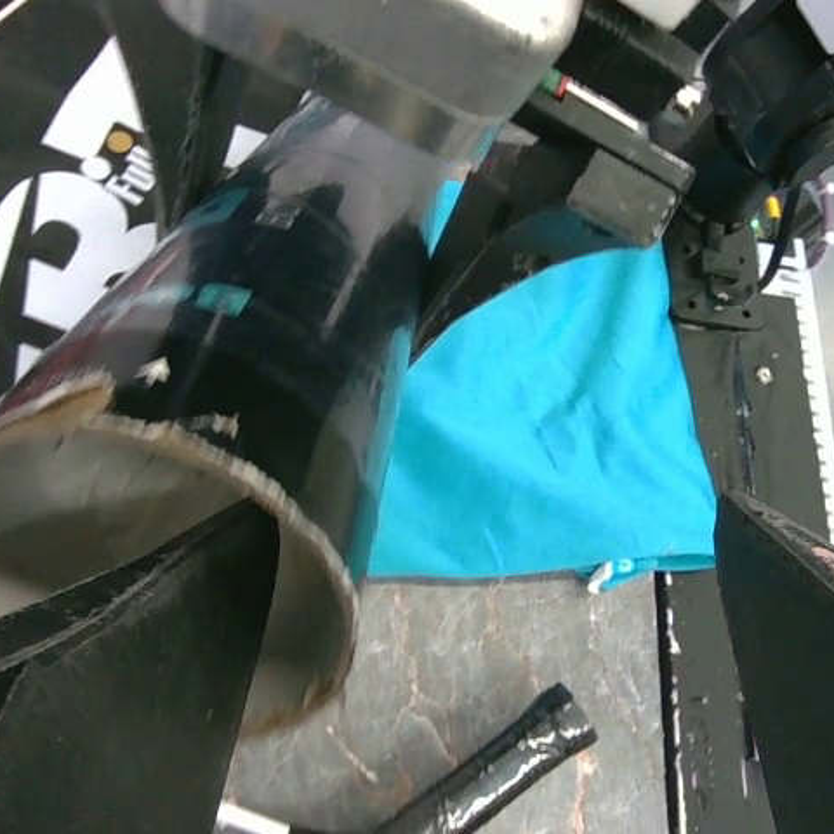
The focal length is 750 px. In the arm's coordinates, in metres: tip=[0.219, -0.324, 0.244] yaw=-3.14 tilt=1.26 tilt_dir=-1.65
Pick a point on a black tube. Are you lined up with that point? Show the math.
Black tube: pixel (549, 734)
Spot straight below the gripper: (377, 627)
Offset right in the picture ≈ 0.070 m
Offset up in the picture ≈ -0.047 m
Picture right, in the arm's axes = (cos(yaw), sin(yaw)) = (cos(-3.14), sin(-3.14)) = (-1.000, -0.002)
Picture up, in the arm's axes = (-sin(yaw), cos(yaw)) = (0.002, -1.000)
Move = offset right × picture right + offset up × picture up = 0.070 × (-1.000, -0.002) + (-0.047) × (0.002, -1.000) = (-0.070, 0.047) m
New position = tip + move = (0.219, -0.324) + (-0.070, 0.047) = (0.149, -0.277) m
Distance to move = √((-0.070)² + 0.047²) = 0.084 m
Lined up (within 0.02 m)? 0.084 ≥ 0.02, so no
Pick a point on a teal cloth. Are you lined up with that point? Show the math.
Teal cloth: pixel (549, 478)
Spot straight below the gripper: (377, 627)
Offset right in the picture ≈ 0.081 m
Offset up in the picture ≈ 0.073 m
Picture right, in the arm's axes = (cos(yaw), sin(yaw)) = (cos(-3.14), sin(-3.14)) = (-1.000, -0.002)
Picture up, in the arm's axes = (-sin(yaw), cos(yaw)) = (0.002, -1.000)
Move = offset right × picture right + offset up × picture up = 0.081 × (-1.000, -0.002) + 0.073 × (0.002, -1.000) = (-0.081, -0.073) m
New position = tip + move = (0.219, -0.324) + (-0.081, -0.073) = (0.138, -0.397) m
Distance to move = √((-0.081)² + (-0.073)²) = 0.109 m
Lined up (within 0.02 m)? 0.109 ≥ 0.02, so no
